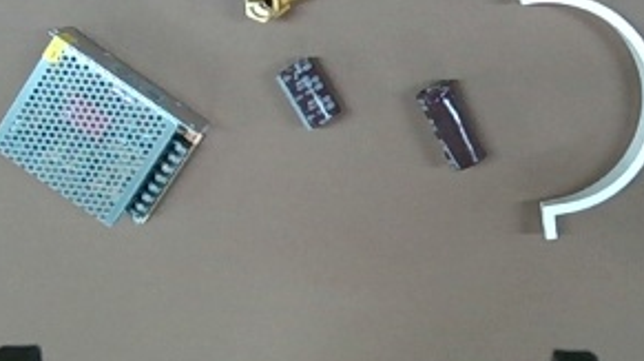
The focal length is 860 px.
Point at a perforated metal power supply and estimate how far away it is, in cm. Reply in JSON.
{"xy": [89, 127], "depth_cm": 61.9}
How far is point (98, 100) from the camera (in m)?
0.61
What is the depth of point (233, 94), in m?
0.65
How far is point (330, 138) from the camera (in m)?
0.65
